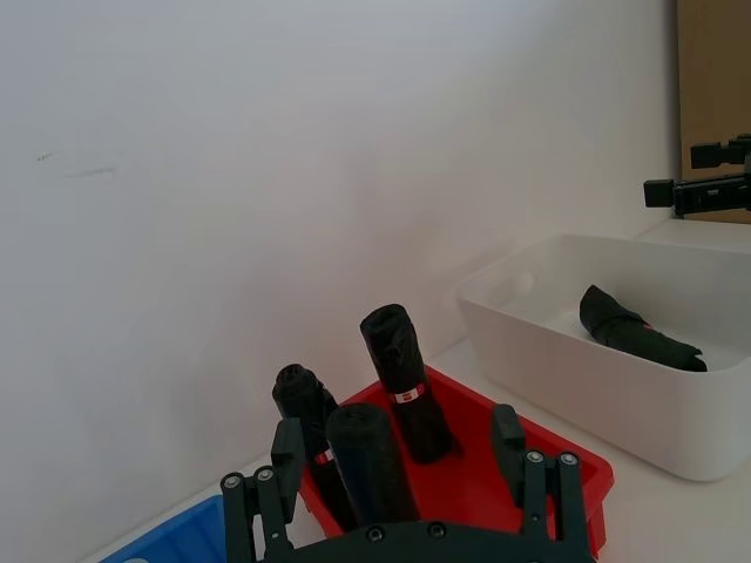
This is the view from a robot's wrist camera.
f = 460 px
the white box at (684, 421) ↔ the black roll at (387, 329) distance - 22.8 cm
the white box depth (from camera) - 32.5 cm
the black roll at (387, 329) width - 3.9 cm
